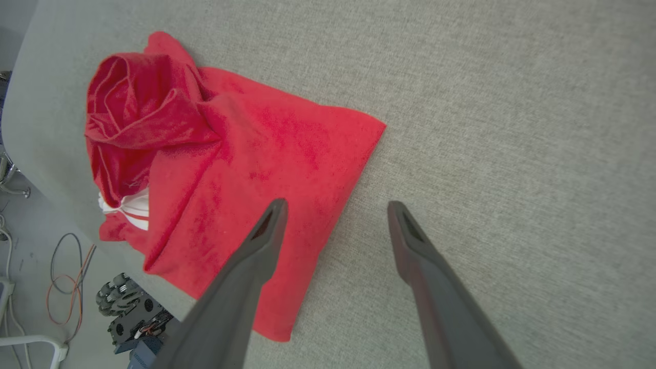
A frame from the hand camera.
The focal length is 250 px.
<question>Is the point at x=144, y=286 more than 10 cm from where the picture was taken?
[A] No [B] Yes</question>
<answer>B</answer>
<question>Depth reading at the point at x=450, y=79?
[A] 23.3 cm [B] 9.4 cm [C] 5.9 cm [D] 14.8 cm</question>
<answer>D</answer>
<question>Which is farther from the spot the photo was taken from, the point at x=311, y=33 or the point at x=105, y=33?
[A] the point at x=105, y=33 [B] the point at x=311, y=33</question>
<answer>A</answer>
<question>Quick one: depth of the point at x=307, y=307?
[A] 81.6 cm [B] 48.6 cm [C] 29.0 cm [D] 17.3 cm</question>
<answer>D</answer>
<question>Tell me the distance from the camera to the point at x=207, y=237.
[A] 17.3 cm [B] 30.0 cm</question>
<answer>A</answer>
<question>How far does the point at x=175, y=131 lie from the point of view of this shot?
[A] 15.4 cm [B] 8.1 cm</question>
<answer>A</answer>
